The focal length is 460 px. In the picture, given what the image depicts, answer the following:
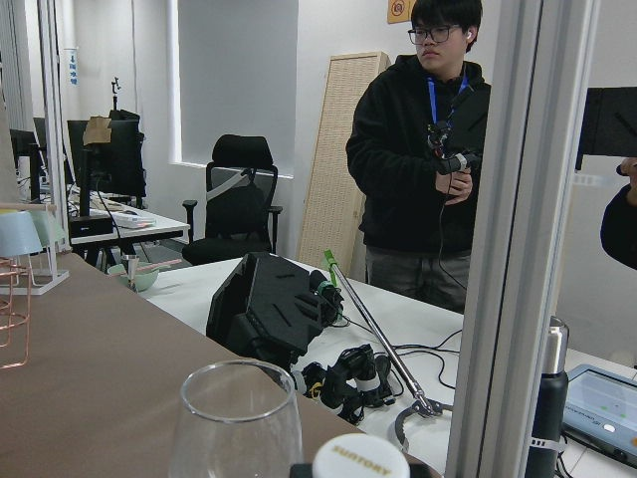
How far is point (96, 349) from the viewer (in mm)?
713

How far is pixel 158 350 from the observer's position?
0.718m

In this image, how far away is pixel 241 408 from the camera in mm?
283

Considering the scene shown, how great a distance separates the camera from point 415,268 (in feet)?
4.741

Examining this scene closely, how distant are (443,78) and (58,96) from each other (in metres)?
1.025

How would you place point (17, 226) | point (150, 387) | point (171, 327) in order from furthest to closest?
point (17, 226) → point (171, 327) → point (150, 387)

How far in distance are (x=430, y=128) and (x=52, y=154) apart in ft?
3.097

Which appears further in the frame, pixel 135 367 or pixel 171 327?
pixel 171 327

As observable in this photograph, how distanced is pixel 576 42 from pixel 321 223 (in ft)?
8.096

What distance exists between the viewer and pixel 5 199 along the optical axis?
1596 millimetres

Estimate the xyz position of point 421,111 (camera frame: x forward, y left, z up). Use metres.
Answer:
(1.334, -0.295, 0.367)

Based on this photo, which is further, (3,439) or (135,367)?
(135,367)

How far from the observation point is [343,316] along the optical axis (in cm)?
113.7

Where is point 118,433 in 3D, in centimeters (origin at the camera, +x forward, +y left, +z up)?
(51.9, 22.7, -22.2)

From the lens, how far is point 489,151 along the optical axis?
368 mm

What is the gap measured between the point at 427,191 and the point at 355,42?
69.73 inches

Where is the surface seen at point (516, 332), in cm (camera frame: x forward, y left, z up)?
(37.7, -16.1, -7.7)

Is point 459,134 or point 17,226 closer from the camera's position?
point 17,226

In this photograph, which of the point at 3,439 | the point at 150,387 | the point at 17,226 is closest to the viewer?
the point at 3,439

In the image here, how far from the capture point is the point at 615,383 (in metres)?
0.825

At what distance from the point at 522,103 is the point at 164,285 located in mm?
1181

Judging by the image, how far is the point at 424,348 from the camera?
1.001 meters

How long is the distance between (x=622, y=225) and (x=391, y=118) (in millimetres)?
744
